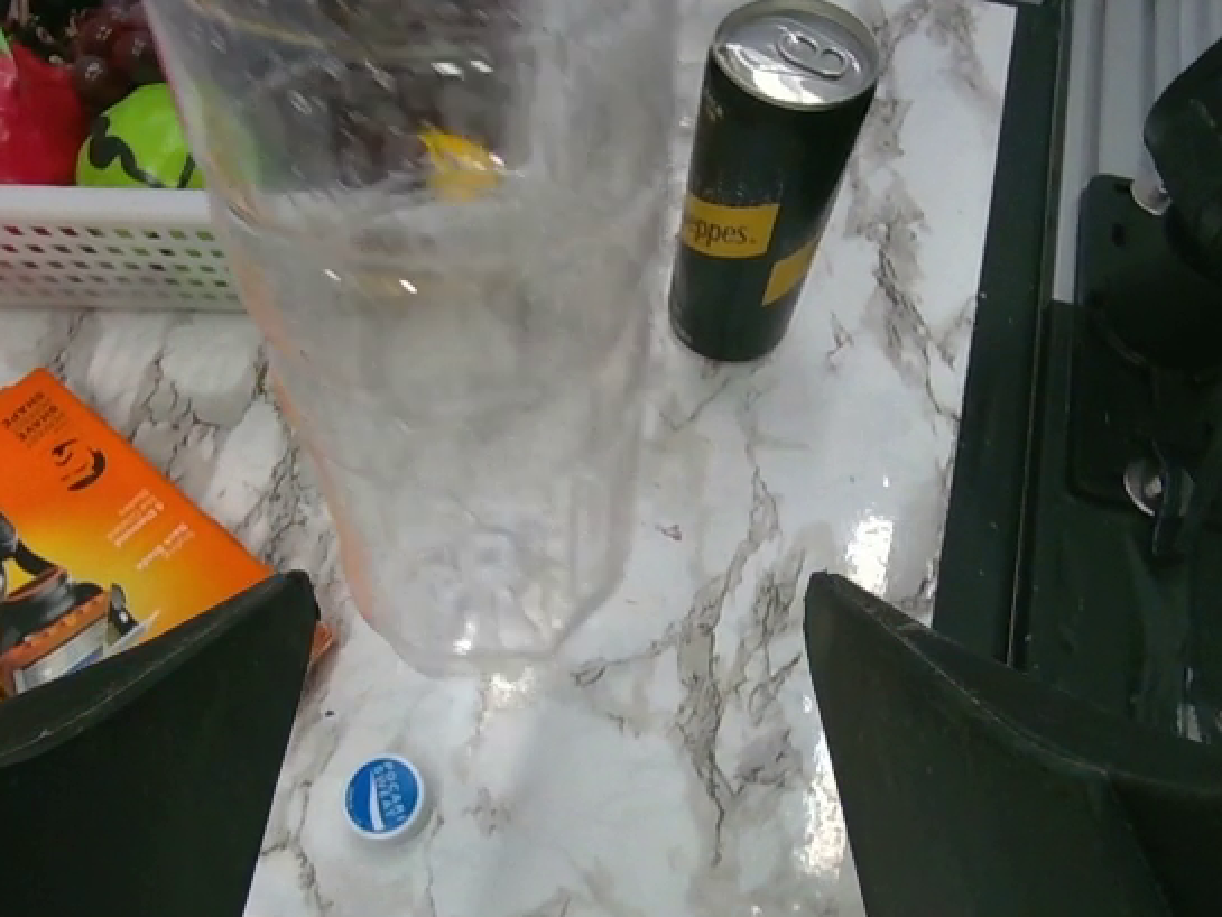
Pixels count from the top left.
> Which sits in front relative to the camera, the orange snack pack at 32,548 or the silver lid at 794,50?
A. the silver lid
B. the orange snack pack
A.
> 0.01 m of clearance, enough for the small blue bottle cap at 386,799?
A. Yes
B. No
B.
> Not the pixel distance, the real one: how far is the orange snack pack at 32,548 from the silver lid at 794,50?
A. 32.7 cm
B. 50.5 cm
A.
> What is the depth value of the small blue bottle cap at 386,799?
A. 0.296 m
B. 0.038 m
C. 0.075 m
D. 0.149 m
A.
